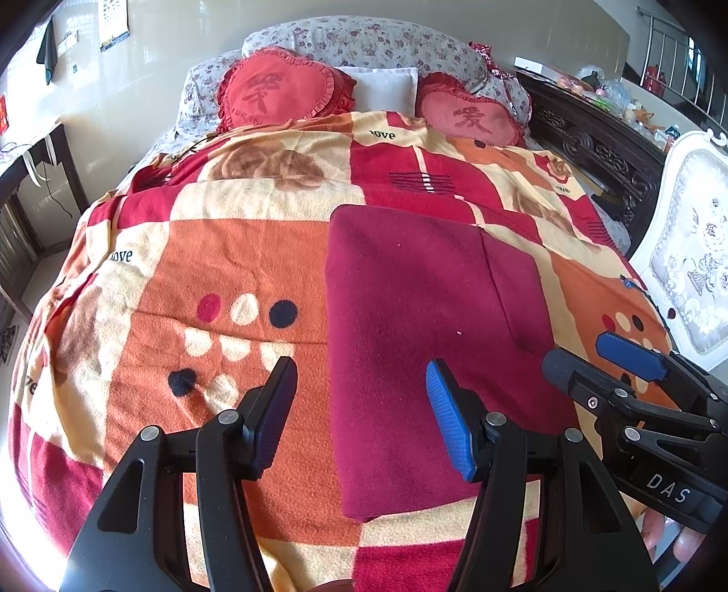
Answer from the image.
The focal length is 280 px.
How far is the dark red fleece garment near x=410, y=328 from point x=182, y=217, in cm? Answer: I'd say 31.2 centimetres.
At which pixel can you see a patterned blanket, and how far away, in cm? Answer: x=219, y=255, 29.3 centimetres
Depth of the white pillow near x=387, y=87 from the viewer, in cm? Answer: The white pillow near x=387, y=87 sits about 66.2 centimetres away.
